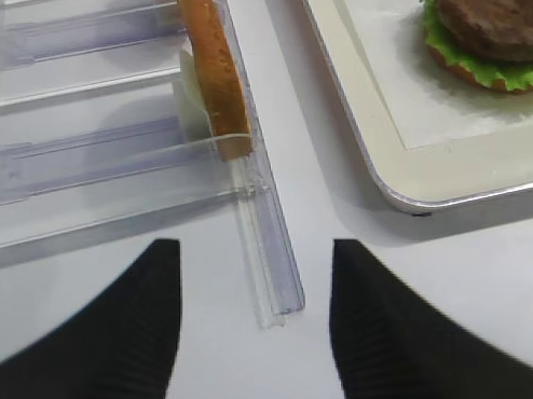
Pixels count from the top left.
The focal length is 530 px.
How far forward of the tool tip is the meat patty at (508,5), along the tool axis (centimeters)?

Approximately 23.9 centimeters.

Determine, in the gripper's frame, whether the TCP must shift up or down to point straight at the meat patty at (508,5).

Up.

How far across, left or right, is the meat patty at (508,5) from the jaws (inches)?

6.3 inches right.

